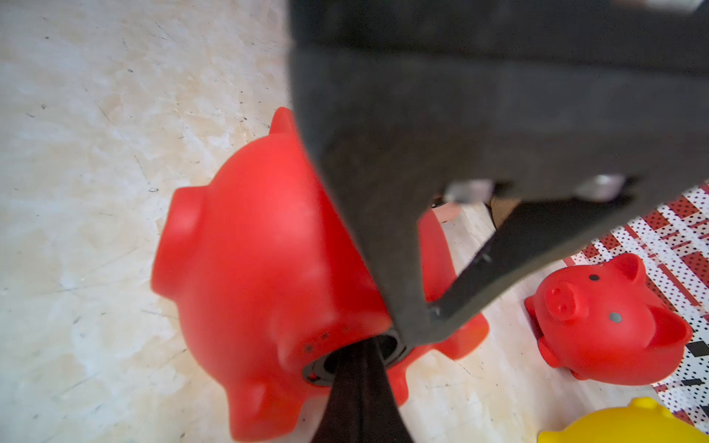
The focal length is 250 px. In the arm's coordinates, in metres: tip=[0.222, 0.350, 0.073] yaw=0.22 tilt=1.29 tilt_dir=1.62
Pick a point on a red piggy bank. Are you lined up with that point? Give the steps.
Red piggy bank: at (614, 334)
Going straight down, the gripper lands at: (358, 359)
Gap right in the picture ≈ 0.247 m
Gap up in the picture ≈ 0.055 m
Picture right, in the arm's axes = (cos(yaw), sin(yaw)) = (cos(0.22), sin(0.22)) = (0.976, 0.218)
Picture up, in the arm's axes = (-sin(yaw), cos(yaw)) = (-0.218, 0.976)
Move = gap right * picture right + gap up * picture up = 0.247 * (0.976, 0.218) + 0.055 * (-0.218, 0.976) = (0.229, 0.108) m
New position = tip + move = (0.222, 0.350) + (0.229, 0.108) = (0.451, 0.458) m
Length of the move = sqrt(0.229^2 + 0.108^2) = 0.253 m
Lined up (within 0.02 m)? 0.253 >= 0.02, so no
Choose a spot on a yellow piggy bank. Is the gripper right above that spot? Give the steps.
Yellow piggy bank: at (643, 422)
Going straight down, the gripper lands at: (358, 359)
Gap right in the picture ≈ 0.214 m
Gap up in the picture ≈ -0.003 m
Picture right, in the arm's axes = (cos(yaw), sin(yaw)) = (cos(0.22), sin(0.22)) = (0.976, 0.218)
Picture up, in the arm's axes = (-sin(yaw), cos(yaw)) = (-0.218, 0.976)
Move = gap right * picture right + gap up * picture up = 0.214 * (0.976, 0.218) + (-0.003) * (-0.218, 0.976) = (0.210, 0.044) m
New position = tip + move = (0.222, 0.350) + (0.210, 0.044) = (0.432, 0.394) m
Length of the move = sqrt(0.210^2 + 0.044^2) = 0.215 m
Lined up (within 0.02 m)? 0.215 >= 0.02, so no
